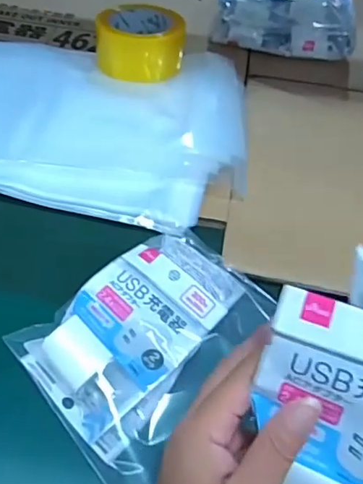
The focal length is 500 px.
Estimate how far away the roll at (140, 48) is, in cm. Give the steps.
Edge pixels: (96, 43), (185, 43)
Actual span ≈ 11.1 cm
Span in pixels = 185 − 96 = 89 px
Distance = focal length × actual span / span in pixels = 500 × 11.1 / 89 = 62.4 cm
